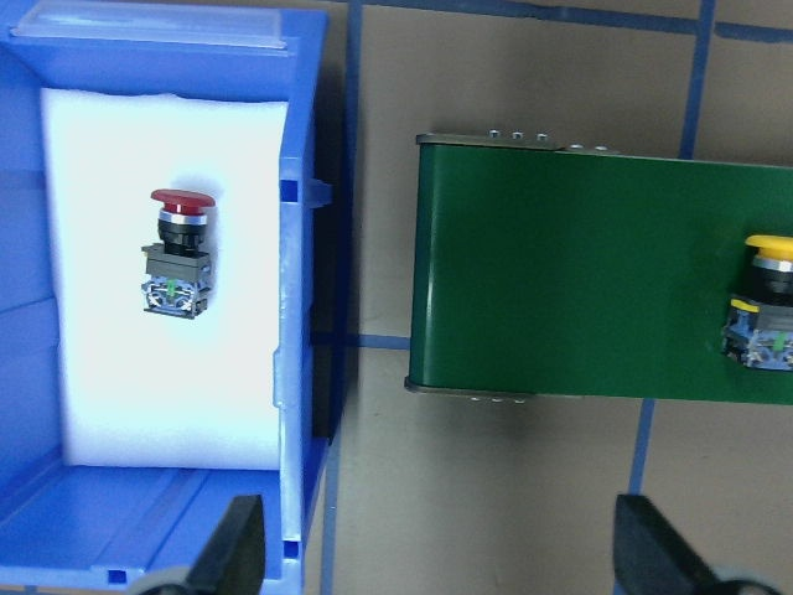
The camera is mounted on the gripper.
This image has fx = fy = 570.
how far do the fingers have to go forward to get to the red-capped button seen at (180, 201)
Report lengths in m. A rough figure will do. 0.20 metres.
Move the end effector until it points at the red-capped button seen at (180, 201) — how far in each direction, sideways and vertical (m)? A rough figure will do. Left: 0.15 metres, up: 0.10 metres.
